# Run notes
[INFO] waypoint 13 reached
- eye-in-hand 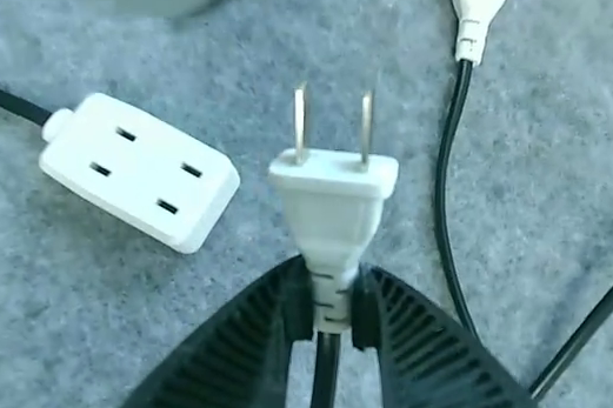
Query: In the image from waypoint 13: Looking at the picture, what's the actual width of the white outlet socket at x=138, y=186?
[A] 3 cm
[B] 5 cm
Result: A
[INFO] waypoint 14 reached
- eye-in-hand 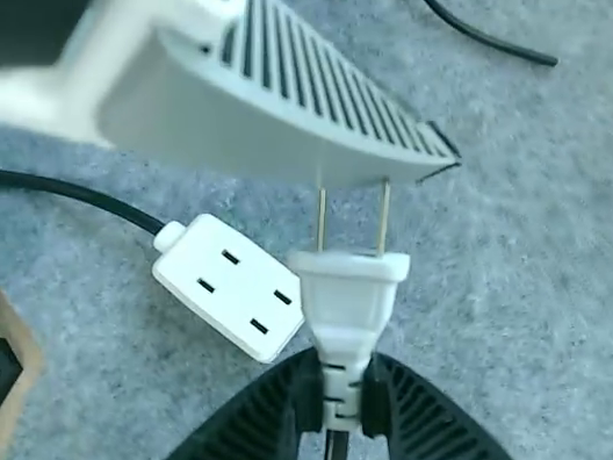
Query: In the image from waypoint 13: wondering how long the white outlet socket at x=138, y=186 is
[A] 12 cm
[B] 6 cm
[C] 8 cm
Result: B
